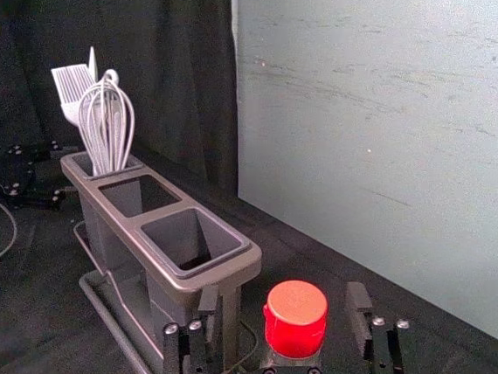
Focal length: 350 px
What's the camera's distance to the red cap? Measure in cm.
16 centimeters.
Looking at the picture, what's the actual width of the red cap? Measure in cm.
3 centimeters.
